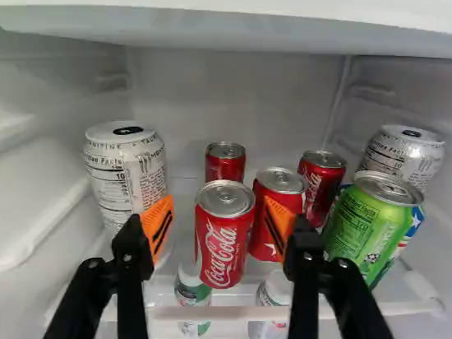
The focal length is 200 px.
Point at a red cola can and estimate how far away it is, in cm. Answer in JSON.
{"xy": [223, 243], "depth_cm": 17.1}
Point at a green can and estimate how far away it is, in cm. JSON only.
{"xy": [370, 223], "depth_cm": 16.3}
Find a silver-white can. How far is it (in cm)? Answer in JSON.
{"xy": [401, 155], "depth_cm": 18.7}
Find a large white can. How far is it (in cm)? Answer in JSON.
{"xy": [125, 174], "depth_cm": 15.3}
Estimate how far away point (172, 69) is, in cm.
33.9
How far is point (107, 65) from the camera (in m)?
0.26
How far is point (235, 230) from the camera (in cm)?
16.6
